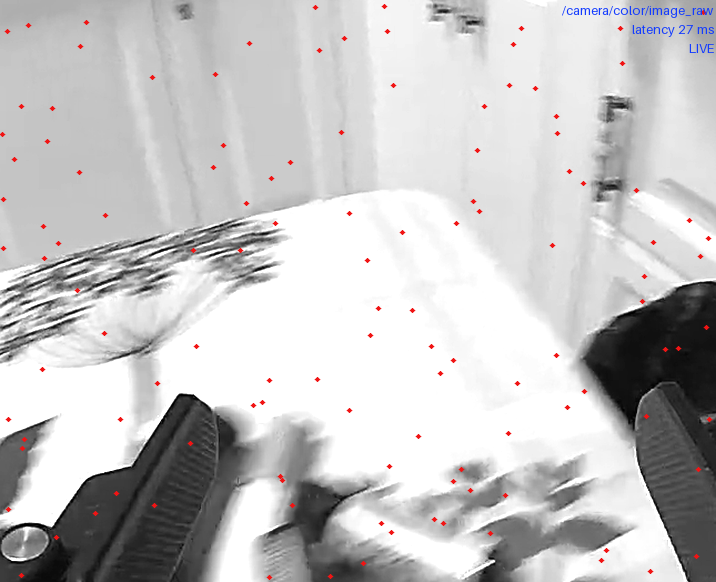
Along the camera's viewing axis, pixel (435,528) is 20.2 cm out.
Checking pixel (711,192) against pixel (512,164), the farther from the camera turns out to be pixel (512,164).
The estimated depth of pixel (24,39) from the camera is 89.7 cm.
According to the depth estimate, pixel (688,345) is 41.9 cm from the camera.
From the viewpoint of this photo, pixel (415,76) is 101.6 cm away.
